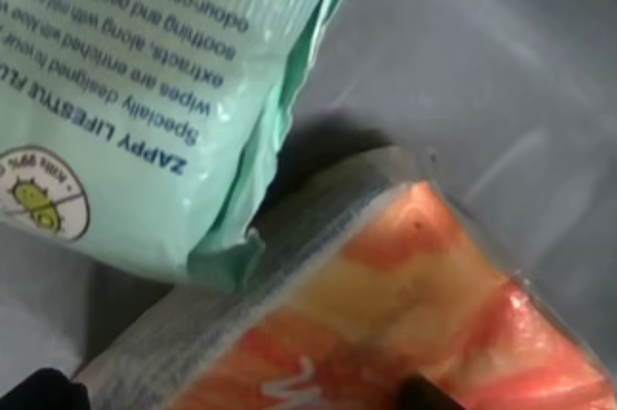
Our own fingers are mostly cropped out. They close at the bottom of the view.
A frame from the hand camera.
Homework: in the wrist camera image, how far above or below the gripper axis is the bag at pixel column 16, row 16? up: 5.9 cm
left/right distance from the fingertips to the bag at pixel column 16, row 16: left: 2.4 cm
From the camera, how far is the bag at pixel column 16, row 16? 7.1 cm
